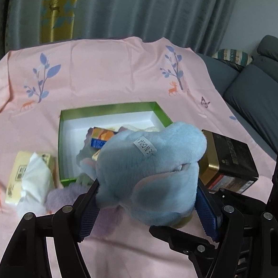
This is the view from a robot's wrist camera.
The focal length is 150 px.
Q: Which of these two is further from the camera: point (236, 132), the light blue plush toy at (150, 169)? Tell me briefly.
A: Point (236, 132) is further away.
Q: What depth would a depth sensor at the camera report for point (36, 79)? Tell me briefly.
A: It's 0.423 metres away.
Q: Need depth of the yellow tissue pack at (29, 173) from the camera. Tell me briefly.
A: That's 0.205 metres.
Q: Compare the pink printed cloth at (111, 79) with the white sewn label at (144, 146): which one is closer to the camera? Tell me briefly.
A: Pretty sure it's the white sewn label.
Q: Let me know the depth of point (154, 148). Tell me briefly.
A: Roughly 0.087 metres from the viewpoint.
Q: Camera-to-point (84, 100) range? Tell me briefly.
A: Roughly 0.483 metres from the viewpoint.
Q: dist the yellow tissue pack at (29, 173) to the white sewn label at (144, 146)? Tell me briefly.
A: Around 0.243 metres, point to point.
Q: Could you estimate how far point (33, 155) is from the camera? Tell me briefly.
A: The depth is 0.237 metres.
